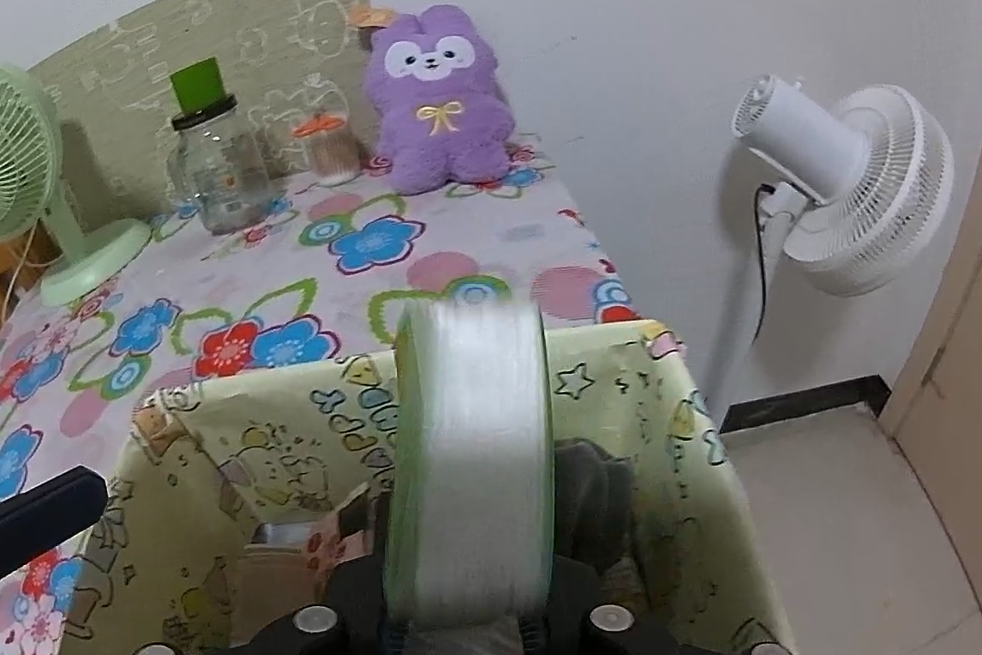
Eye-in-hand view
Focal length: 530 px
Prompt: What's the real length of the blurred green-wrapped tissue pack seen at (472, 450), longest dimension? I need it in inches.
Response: ~2.0 in.

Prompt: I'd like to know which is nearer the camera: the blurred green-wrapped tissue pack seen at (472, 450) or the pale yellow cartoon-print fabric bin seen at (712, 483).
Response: The blurred green-wrapped tissue pack.

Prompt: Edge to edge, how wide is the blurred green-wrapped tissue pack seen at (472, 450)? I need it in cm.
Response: ~2.4 cm.

